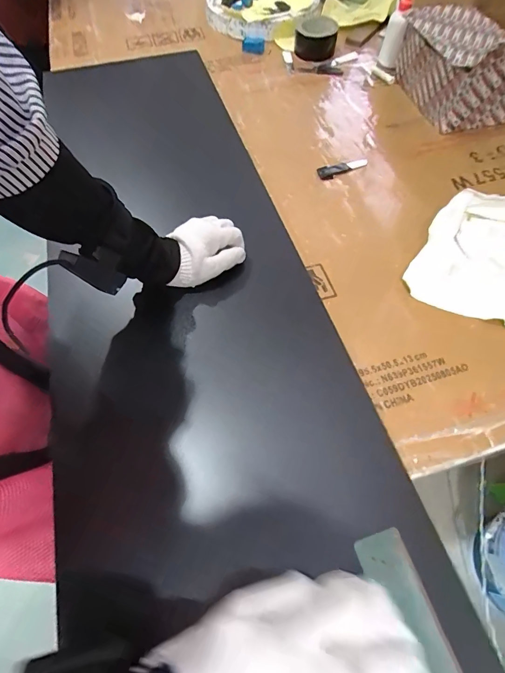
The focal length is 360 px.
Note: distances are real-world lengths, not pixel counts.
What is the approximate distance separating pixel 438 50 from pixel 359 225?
1.022 ft

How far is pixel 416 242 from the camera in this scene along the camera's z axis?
51.3cm

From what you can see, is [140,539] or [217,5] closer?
[140,539]

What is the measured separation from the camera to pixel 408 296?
1.615 feet

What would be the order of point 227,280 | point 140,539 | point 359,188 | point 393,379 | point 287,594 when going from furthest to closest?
point 359,188 > point 227,280 > point 393,379 > point 140,539 > point 287,594

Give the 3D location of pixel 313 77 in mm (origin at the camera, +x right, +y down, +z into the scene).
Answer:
(119, -507, 697)

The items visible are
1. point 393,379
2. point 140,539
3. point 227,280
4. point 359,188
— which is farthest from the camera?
point 359,188

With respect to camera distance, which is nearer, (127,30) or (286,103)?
(286,103)

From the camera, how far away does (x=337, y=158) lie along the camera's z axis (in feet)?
2.113

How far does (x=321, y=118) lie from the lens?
2.201ft

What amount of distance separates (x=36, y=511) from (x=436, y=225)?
61.5 cm

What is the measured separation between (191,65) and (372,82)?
377mm

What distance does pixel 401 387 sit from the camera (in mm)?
426

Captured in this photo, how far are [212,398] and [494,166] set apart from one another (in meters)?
0.613

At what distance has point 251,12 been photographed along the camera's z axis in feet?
2.620

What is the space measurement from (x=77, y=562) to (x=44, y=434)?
0.217 metres

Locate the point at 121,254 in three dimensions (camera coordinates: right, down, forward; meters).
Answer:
(-0.147, -0.092, 0.401)

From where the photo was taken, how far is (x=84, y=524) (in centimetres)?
37.1

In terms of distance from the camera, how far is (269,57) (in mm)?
753

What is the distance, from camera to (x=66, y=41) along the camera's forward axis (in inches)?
32.92

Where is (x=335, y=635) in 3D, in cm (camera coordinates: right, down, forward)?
(6.6, 23.7, 28.2)

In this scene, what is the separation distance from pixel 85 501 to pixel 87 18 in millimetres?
1064

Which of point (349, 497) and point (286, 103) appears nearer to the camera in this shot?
point (349, 497)
